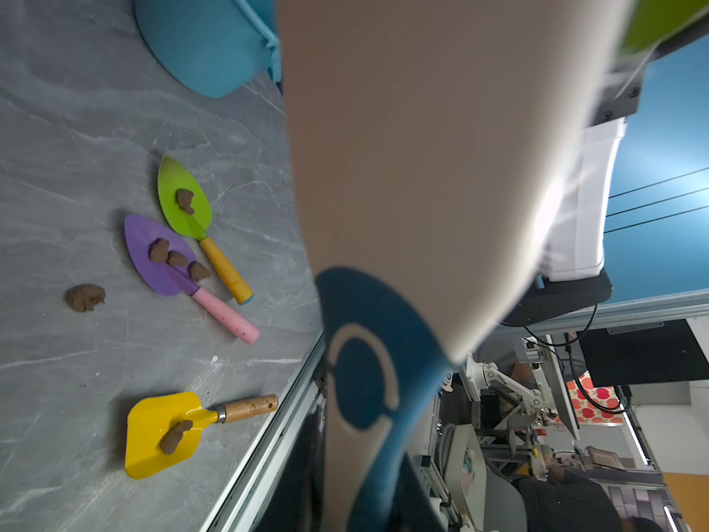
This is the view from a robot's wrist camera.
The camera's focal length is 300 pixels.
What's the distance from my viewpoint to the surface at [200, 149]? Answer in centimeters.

45.7

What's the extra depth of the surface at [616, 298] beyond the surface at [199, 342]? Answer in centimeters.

31.6

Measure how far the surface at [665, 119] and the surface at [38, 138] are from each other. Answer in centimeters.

91.8

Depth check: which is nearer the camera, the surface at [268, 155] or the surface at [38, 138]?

surface at [38, 138]

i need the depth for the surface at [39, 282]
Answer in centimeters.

27.4

